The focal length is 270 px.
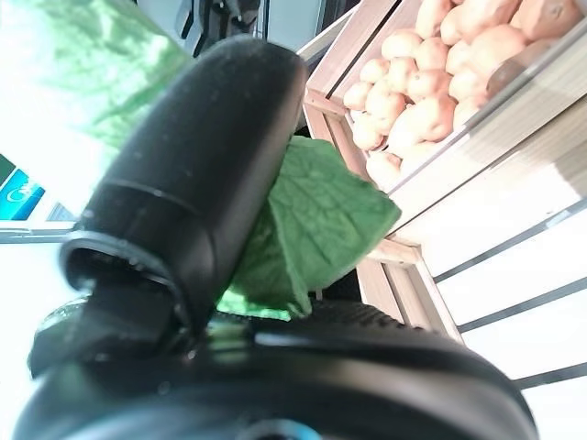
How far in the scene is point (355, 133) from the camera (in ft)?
1.899

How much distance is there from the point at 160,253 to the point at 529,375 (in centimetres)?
42.6

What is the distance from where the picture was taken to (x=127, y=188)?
2.18 inches

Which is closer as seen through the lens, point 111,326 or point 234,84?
point 111,326

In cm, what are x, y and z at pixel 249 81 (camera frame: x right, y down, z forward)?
(-0.6, -3.8, 7.4)

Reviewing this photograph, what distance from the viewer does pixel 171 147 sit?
0.199ft

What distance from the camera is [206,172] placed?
0.061m

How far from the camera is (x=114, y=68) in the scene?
88 mm

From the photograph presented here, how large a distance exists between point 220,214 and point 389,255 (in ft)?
1.259

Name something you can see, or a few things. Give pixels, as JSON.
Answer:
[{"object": "green leaf", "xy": [312, 221]}]

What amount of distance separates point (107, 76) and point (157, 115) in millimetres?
41

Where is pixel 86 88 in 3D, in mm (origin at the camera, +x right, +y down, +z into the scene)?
(-59, -42, 87)

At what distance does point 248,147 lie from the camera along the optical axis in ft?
0.223

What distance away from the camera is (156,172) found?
5.8cm

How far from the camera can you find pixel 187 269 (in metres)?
0.054
